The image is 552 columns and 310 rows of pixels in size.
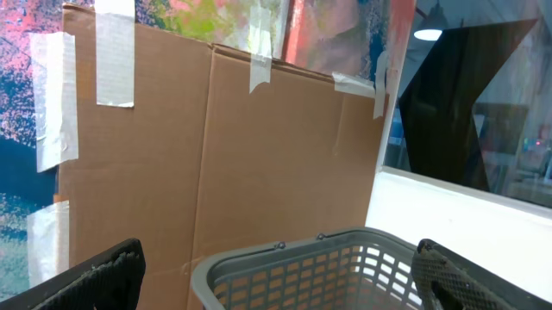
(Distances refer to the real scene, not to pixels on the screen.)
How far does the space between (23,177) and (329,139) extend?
58.8 cm

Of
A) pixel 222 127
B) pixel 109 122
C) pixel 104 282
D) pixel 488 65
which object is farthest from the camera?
pixel 488 65

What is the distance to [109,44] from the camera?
392 millimetres

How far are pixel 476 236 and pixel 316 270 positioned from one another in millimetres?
465

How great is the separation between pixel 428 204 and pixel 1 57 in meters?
0.93

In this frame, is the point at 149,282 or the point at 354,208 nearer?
the point at 149,282

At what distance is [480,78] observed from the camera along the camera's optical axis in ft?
2.34

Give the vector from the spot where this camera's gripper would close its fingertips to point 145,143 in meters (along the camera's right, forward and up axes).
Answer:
(-0.211, 0.351, 0.052)

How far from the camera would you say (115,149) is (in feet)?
1.38

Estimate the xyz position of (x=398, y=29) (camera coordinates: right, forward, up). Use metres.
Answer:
(0.350, 0.812, 0.366)

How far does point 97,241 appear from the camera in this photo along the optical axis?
433 mm

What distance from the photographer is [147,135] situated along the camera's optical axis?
44.7 centimetres

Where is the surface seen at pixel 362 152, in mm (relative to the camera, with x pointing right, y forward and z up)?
(247, 821, 6)

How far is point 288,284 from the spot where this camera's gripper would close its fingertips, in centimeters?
44.6

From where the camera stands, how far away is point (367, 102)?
2.578 feet

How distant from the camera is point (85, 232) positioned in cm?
42.0

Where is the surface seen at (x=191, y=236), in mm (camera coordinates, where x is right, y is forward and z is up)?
(-164, 532, -155)

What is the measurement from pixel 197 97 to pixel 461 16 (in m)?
0.74

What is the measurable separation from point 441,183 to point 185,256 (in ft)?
2.27

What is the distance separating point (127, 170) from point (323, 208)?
50.0cm

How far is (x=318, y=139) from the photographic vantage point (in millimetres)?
693

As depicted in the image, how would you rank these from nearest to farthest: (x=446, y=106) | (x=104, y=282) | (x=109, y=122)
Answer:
(x=104, y=282) < (x=109, y=122) < (x=446, y=106)

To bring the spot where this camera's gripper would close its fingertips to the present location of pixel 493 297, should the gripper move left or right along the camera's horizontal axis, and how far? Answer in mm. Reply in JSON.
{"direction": "right", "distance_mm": 48}

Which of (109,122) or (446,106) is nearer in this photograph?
(109,122)

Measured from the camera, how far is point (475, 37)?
0.72 metres

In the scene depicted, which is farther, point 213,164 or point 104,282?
point 213,164

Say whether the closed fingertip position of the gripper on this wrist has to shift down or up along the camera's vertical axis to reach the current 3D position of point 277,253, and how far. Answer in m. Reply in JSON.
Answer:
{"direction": "down", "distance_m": 0.131}
